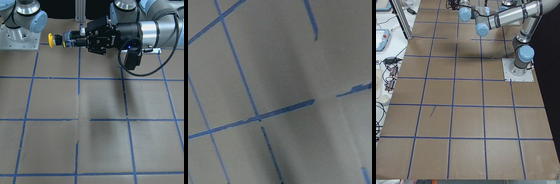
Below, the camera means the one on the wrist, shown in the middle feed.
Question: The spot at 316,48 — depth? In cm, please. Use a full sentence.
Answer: The z-distance from the camera to the spot at 316,48 is 61.7 cm.

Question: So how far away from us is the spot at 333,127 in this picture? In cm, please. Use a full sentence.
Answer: Along the camera's viewing axis, the spot at 333,127 is 63.6 cm out.

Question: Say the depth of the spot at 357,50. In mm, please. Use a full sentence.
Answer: The distance from the camera to the spot at 357,50 is 560 mm.

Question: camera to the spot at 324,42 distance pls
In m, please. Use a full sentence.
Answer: The estimated depth of the spot at 324,42 from the camera is 0.602 m.

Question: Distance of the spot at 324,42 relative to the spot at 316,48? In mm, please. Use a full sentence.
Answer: The vector from the spot at 316,48 to the spot at 324,42 has a length of 21 mm.

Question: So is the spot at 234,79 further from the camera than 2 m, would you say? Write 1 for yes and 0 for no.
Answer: 0

